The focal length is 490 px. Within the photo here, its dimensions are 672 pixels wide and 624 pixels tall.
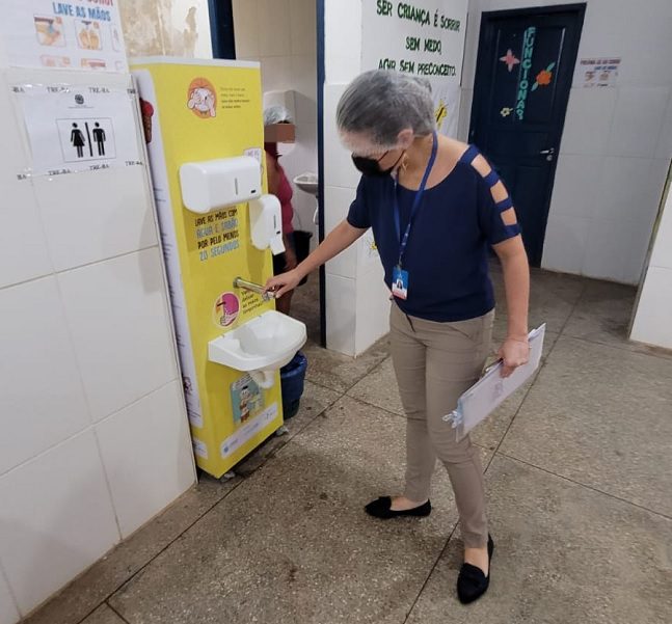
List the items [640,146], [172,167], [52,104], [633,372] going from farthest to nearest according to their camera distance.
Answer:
[640,146], [633,372], [172,167], [52,104]

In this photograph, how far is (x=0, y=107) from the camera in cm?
106

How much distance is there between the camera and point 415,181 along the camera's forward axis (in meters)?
1.21

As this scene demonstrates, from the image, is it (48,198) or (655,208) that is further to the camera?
(655,208)

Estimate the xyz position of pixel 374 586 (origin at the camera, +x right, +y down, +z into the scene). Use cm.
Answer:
(12, 85, 150)

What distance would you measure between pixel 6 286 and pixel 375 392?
173cm

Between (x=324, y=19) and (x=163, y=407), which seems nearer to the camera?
(x=163, y=407)

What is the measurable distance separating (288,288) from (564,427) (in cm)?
148

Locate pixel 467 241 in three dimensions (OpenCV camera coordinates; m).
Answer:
(0.32, -0.17, 1.20)

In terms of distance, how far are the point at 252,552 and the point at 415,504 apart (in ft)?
1.92

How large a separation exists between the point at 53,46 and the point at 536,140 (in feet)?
12.3

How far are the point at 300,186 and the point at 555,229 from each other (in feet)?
7.01

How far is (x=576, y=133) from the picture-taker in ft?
12.2

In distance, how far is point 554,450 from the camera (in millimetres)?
2080

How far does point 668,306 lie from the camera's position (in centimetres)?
283

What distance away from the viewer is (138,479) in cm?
164

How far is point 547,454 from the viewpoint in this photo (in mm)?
2055

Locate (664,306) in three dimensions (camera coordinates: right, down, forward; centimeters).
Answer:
(191, -3, 284)

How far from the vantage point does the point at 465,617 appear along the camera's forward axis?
1415 mm

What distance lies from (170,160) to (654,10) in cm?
354

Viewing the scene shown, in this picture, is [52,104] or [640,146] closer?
[52,104]

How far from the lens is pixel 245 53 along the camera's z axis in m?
4.00

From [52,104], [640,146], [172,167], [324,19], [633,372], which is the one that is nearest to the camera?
[52,104]
